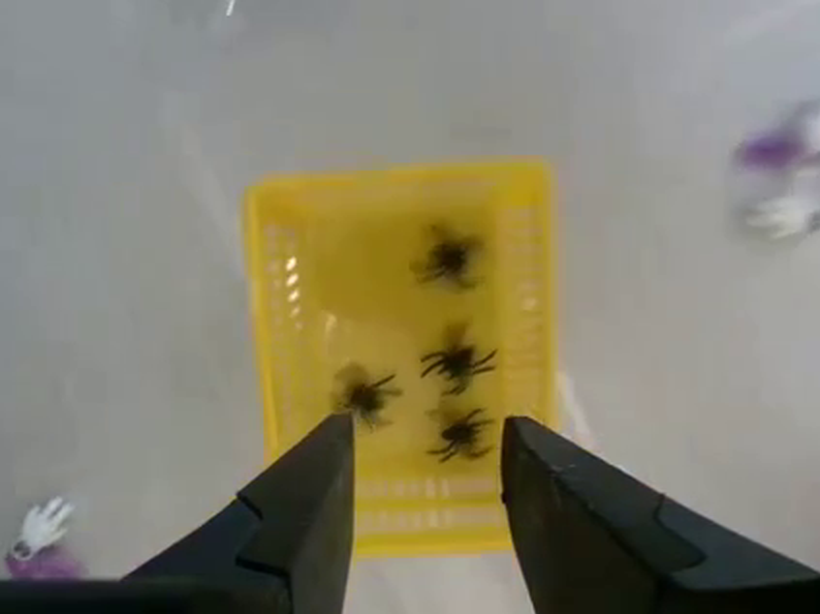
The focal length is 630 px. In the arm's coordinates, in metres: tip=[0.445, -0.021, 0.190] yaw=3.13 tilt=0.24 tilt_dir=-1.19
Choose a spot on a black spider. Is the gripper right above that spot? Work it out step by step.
Black spider: pixel (454, 361)
Spot straight below the gripper: (444, 333)
Gap right in the image: about 0.005 m
Gap up in the image: about -0.013 m
Image right, in the arm's axes = (cos(yaw), sin(yaw)) = (cos(3.13), sin(3.13)) = (-1.000, 0.012)
Image up, in the arm's axes = (-sin(yaw), cos(yaw)) = (-0.012, -1.000)
Move = gap right * image right + gap up * image up = 0.005 * (-1.000, 0.012) + (-0.013) * (-0.012, -1.000) = (-0.005, 0.013) m
New position = tip + move = (0.445, -0.021) + (-0.005, 0.013) = (0.440, -0.008) m
Distance to move = sqrt((-0.005)^2 + 0.013^2) = 0.014 m
Lined up (within 0.02 m)? 0.014 < 0.02, so yes
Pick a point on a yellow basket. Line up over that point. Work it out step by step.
Yellow basket: pixel (369, 299)
Spot straight below the gripper: (444, 333)
Gap right in the image: about -0.034 m
Gap up in the image: about 0.016 m
Image right, in the arm's axes = (cos(yaw), sin(yaw)) = (cos(3.13), sin(3.13)) = (-1.000, 0.012)
Image up, in the arm's axes = (-sin(yaw), cos(yaw)) = (-0.012, -1.000)
Move = gap right * image right + gap up * image up = -0.034 * (-1.000, 0.012) + 0.016 * (-0.012, -1.000) = (0.034, -0.016) m
New position = tip + move = (0.445, -0.021) + (0.034, -0.016) = (0.479, -0.037) m
Distance to move = sqrt(0.034^2 + (-0.016)^2) = 0.038 m
Lined up to begin with (within 0.02 m)? 0.038 >= 0.02, so no
